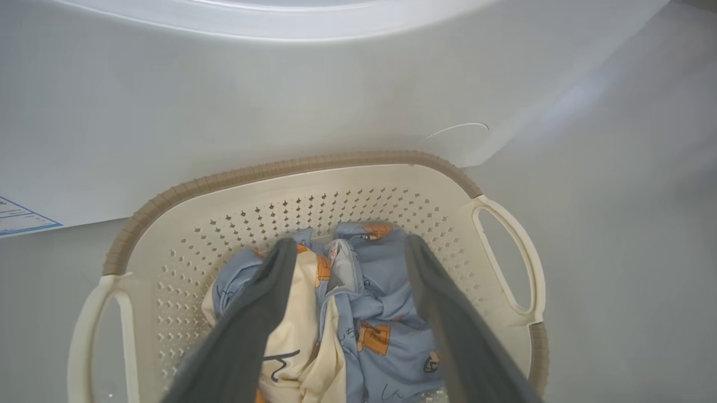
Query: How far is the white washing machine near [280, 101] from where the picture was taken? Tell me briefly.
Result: About 0.183m.
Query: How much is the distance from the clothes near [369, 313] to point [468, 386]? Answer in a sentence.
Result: They're about 0.204m apart.
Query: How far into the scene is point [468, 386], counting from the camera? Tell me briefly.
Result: Approximately 0.060m.
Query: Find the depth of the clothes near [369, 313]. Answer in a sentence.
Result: The camera is 0.253m from the clothes near [369, 313].
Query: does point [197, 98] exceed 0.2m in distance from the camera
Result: no
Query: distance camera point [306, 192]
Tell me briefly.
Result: Approximately 0.256m.
